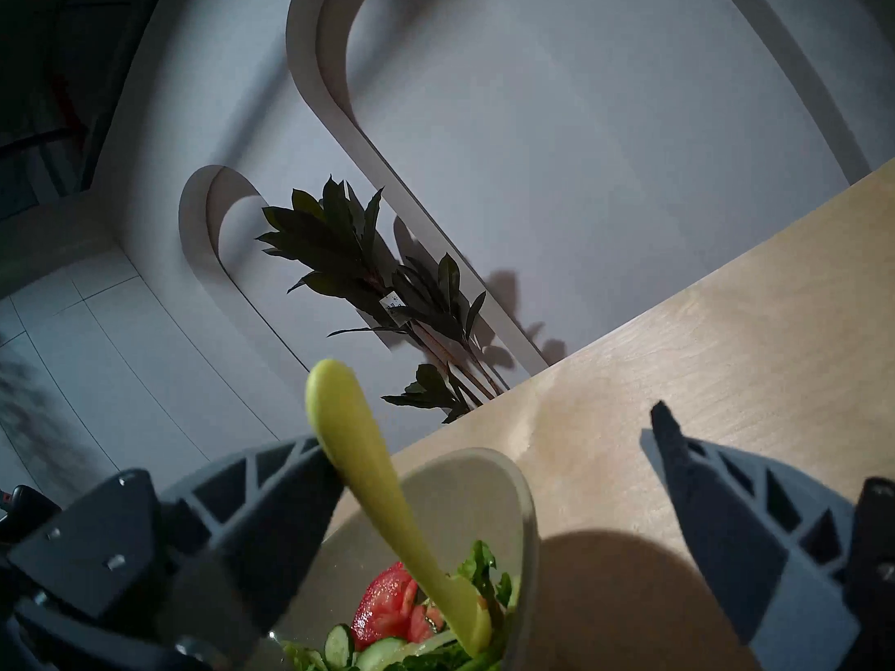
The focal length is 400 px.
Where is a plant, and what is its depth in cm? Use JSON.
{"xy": [330, 235], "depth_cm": 135.5}
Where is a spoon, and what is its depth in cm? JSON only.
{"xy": [471, 623], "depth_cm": 13.8}
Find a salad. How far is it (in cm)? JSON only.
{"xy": [395, 665], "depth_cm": 13.7}
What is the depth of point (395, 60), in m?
1.466
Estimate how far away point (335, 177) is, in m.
1.538
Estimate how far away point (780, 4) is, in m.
1.034
